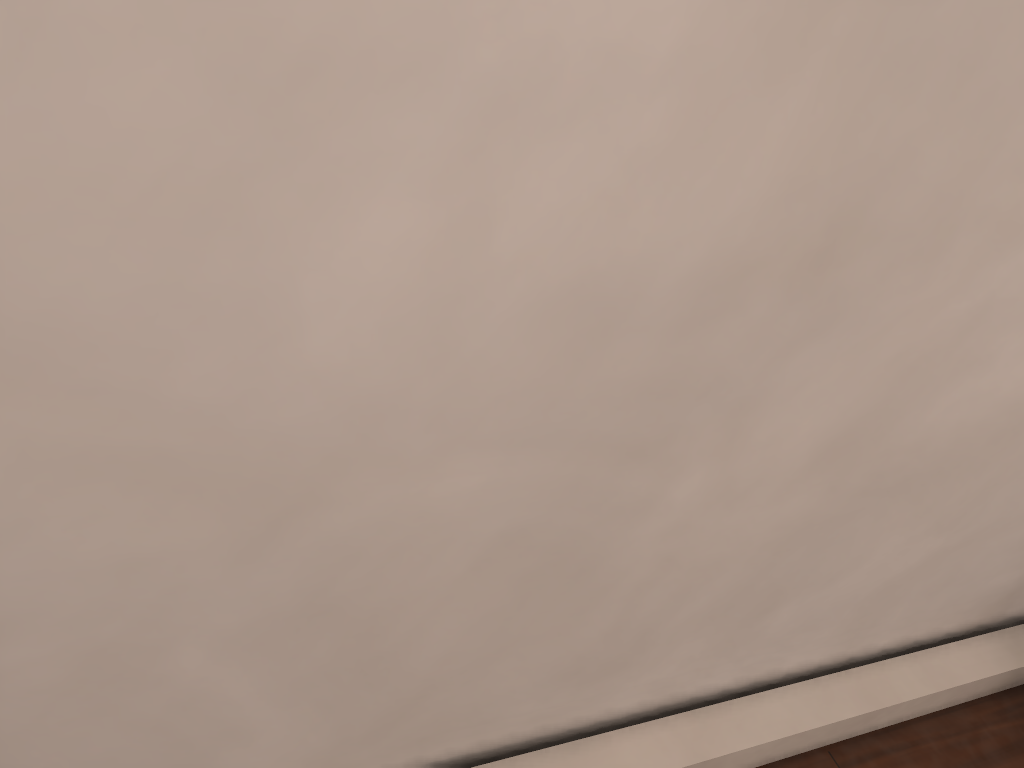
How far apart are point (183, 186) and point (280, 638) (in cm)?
48.4

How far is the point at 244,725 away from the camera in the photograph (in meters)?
0.703

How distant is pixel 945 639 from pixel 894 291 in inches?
44.72

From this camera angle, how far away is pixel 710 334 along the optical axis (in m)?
0.555

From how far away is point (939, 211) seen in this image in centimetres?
55.0

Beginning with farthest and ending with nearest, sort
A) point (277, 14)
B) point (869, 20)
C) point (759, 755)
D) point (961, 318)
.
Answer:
1. point (759, 755)
2. point (961, 318)
3. point (869, 20)
4. point (277, 14)

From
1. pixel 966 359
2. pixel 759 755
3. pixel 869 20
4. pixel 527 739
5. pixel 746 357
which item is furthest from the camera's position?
pixel 759 755

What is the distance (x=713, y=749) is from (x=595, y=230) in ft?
3.162

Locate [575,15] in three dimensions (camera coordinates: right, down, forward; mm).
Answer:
(40, -230, 364)

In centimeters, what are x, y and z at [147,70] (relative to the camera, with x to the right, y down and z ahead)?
(-19.9, -17.1, 31.8)

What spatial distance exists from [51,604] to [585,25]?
2.077 feet

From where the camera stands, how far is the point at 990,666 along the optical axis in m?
1.231

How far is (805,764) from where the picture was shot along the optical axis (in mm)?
1110

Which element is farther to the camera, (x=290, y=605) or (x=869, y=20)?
(x=290, y=605)

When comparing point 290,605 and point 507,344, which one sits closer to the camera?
point 507,344

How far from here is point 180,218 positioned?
365 millimetres

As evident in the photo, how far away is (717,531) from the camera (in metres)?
0.763

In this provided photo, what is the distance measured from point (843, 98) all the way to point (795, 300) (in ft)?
0.590

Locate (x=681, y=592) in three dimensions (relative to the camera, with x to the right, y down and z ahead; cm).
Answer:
(24.1, 29.7, 82.9)

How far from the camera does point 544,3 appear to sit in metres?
0.355

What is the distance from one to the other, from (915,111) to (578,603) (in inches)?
25.03

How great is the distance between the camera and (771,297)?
21.68 inches
